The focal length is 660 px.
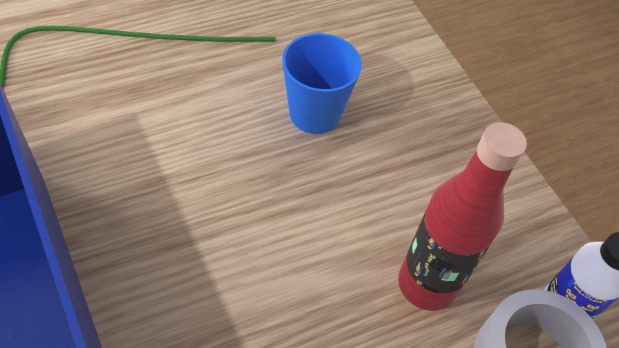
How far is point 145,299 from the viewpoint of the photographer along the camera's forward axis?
61.1 centimetres

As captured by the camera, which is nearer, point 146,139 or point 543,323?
point 543,323

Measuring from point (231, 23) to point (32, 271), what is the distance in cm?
38.6

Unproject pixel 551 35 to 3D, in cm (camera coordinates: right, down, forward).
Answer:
(74.9, -42.9, 203.2)

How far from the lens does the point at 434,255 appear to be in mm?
549

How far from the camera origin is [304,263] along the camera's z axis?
2.117 feet

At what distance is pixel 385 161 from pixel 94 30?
38.5 cm

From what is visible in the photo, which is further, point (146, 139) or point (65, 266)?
point (146, 139)

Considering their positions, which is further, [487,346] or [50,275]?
[50,275]

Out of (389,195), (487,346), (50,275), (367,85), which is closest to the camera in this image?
(487,346)

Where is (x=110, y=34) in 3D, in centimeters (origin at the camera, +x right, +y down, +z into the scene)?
(-24.1, -16.9, 79.5)

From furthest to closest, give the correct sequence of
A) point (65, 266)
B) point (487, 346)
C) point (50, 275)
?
1. point (50, 275)
2. point (487, 346)
3. point (65, 266)

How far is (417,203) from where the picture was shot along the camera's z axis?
696mm

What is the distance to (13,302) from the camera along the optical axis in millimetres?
596

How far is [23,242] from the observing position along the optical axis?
2.068 feet

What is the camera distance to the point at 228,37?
2.636 feet

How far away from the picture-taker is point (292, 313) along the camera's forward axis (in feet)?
2.02

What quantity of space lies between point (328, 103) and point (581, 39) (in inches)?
63.67

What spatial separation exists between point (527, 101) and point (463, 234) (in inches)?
57.69

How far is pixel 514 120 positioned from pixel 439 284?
134.5cm

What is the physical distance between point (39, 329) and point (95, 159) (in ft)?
0.62

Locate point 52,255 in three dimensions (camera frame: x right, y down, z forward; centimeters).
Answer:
(-17.4, 5.5, 44.4)

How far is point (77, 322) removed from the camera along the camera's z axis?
0.42 metres
